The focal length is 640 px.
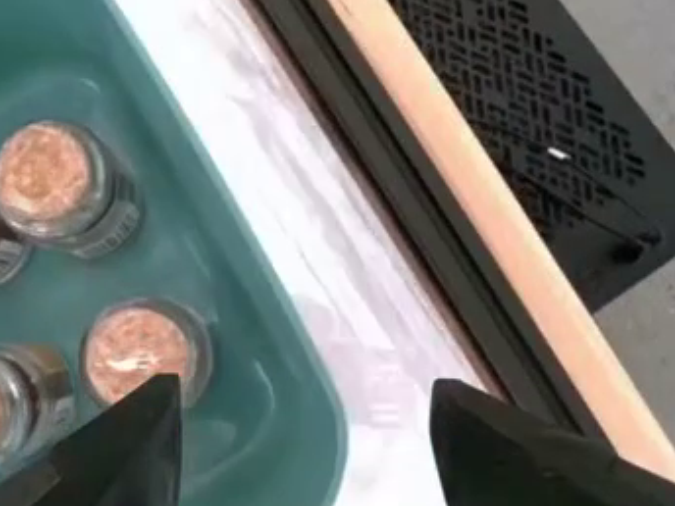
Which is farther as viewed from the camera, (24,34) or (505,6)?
(505,6)

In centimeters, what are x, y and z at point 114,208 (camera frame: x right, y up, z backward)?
(-7.5, 1.5, -20.5)

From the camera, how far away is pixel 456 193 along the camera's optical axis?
0.25 meters

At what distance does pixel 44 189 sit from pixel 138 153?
0.06 m

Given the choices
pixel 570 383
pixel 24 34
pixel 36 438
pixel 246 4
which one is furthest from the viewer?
pixel 246 4

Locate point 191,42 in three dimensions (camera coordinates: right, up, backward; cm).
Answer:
(-6.2, 8.8, -26.5)

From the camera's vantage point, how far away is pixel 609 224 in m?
0.68

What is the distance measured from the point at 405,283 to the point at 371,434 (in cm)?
6.1

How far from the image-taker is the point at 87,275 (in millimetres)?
241

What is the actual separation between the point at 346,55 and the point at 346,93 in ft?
0.05

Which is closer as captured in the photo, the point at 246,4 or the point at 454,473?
the point at 454,473

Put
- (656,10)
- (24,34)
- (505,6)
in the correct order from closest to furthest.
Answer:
1. (24,34)
2. (505,6)
3. (656,10)

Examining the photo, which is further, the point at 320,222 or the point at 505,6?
the point at 505,6

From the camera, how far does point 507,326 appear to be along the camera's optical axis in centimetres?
24.7

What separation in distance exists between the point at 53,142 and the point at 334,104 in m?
0.11

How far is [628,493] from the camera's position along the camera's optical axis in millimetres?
69

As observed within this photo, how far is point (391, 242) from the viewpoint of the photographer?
258 millimetres

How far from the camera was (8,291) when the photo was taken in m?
0.24

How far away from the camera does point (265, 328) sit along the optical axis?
0.781ft

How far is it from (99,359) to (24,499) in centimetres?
12.8

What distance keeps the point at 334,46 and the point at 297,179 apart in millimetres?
54

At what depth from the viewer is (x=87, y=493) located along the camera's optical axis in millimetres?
61

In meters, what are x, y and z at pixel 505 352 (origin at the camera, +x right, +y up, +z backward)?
(0.061, -0.037, -0.244)
